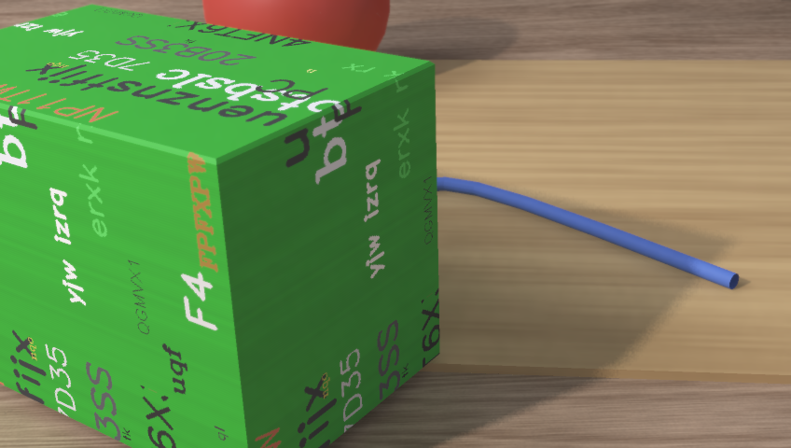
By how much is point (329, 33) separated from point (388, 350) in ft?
0.71

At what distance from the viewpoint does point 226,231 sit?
0.20 m

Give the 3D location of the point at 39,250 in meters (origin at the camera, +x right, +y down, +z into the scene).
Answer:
(-0.078, 0.006, 0.236)

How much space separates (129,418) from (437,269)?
8.0 centimetres

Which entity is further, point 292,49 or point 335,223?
point 292,49

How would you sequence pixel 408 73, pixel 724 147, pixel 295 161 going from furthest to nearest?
pixel 724 147 → pixel 408 73 → pixel 295 161

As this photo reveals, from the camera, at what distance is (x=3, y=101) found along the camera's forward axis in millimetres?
226

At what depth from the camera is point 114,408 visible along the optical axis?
0.24 metres

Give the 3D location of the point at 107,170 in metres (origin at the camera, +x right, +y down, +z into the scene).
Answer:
(-0.056, -0.010, 0.211)

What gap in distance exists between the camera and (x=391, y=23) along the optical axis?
588 millimetres

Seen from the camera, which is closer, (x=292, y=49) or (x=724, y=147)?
(x=292, y=49)

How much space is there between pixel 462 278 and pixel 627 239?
2.07 inches

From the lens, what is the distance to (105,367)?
0.779 feet

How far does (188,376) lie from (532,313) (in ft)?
0.36

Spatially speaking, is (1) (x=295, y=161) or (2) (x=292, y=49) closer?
(1) (x=295, y=161)

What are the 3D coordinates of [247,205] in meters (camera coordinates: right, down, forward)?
(-0.028, -0.003, 0.201)

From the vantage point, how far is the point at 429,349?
0.886 ft

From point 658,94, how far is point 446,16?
6.89 inches

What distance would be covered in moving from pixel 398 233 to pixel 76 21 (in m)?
0.11

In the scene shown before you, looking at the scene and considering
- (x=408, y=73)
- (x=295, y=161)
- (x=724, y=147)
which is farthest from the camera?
(x=724, y=147)

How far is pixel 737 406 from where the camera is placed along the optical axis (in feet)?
0.84

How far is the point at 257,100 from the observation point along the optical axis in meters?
0.22

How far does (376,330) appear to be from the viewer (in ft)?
0.81
